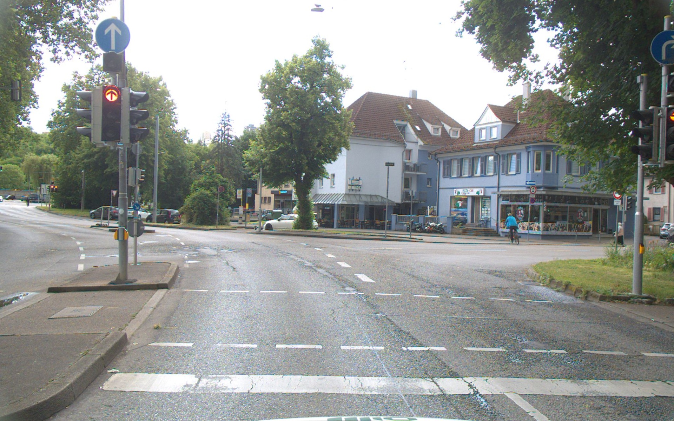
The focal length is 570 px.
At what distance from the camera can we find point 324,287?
10.9 m

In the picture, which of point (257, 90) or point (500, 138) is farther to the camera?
point (500, 138)

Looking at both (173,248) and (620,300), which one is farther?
(173,248)

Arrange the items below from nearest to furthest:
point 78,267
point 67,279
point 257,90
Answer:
point 67,279 → point 78,267 → point 257,90

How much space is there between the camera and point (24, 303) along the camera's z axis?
8956 mm

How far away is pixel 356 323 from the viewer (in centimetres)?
761

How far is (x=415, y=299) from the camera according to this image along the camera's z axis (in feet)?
32.5

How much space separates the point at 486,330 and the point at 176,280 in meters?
6.34

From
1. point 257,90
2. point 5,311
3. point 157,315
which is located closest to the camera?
point 157,315

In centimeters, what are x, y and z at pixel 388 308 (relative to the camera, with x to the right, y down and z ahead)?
(72, 151, 886)

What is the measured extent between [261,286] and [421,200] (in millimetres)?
49404

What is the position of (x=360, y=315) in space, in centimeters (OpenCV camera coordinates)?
(26, 149, 816)

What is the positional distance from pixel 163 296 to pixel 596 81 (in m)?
11.6

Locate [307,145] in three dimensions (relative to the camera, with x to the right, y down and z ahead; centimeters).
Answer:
(-230, -383, 3695)

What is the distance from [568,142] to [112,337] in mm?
12905

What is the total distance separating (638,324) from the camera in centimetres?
836

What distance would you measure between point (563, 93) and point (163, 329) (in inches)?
581

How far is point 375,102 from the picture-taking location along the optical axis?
63.1 metres

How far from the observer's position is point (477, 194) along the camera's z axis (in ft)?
163

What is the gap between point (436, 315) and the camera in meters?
8.29

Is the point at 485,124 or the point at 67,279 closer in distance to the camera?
the point at 67,279

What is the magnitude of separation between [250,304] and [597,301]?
636 centimetres

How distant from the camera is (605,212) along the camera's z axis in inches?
1847
